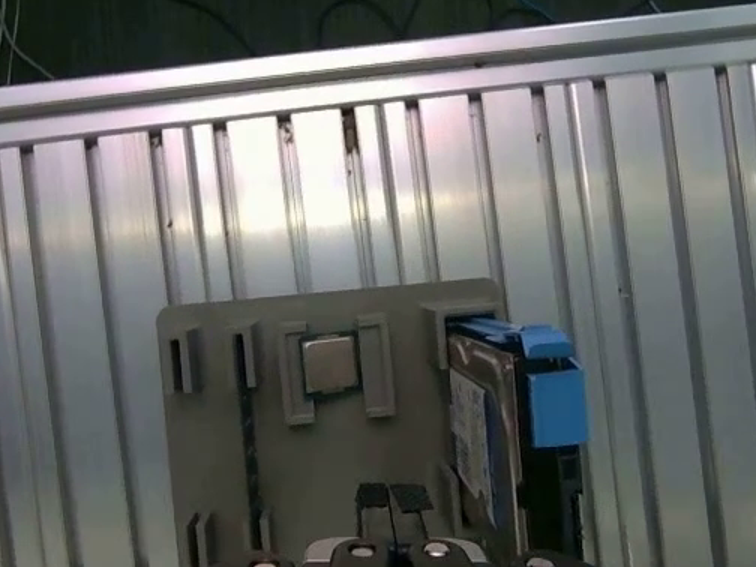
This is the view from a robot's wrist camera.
What is the depth value of the small square chip seen at (326,363)?
35.0 cm

How wide does the small square chip seen at (326,363) measure?
3.2 cm

how far away is the disk seen at (486,431) from the camera in this shot
25.6 cm

